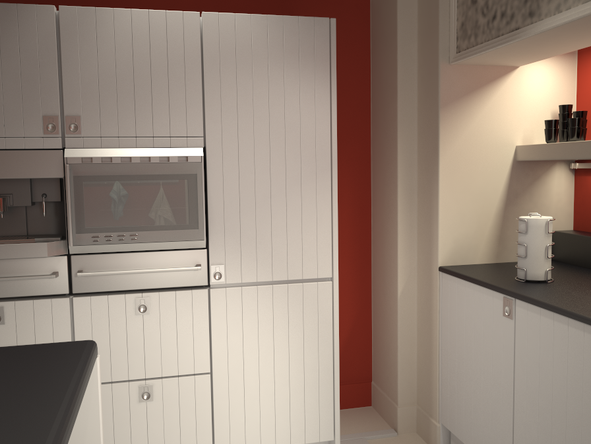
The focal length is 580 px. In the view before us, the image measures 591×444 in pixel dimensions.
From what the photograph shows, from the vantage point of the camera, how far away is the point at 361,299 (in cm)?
379

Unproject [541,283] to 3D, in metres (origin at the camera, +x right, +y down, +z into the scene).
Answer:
(1.10, 0.27, 2.62)

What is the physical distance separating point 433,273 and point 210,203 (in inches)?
50.3

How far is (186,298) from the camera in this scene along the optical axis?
280 cm

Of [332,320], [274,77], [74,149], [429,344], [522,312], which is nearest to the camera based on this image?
[522,312]

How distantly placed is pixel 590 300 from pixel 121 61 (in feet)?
7.29

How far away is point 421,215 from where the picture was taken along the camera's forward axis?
10.8 ft

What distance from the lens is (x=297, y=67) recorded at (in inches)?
111

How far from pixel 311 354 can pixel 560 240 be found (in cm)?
150

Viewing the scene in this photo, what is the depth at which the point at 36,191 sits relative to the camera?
109 inches

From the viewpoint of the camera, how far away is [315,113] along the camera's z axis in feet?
9.40

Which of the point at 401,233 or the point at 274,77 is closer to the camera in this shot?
the point at 274,77

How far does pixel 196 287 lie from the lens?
113 inches

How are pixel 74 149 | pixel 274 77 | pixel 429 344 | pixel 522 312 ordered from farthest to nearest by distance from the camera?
1. pixel 429 344
2. pixel 274 77
3. pixel 74 149
4. pixel 522 312

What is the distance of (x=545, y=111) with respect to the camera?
10.5ft

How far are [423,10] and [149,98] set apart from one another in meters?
1.57

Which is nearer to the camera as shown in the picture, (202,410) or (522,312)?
(522,312)

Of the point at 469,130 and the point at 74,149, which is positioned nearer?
the point at 74,149

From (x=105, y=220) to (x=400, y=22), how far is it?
1.90 m

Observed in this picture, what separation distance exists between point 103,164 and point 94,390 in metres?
1.17

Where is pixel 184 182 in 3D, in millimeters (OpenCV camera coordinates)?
(-518, -186, 2728)

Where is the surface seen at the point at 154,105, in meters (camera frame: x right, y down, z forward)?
(-0.65, -0.54, 2.69)

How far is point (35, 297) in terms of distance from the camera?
271cm
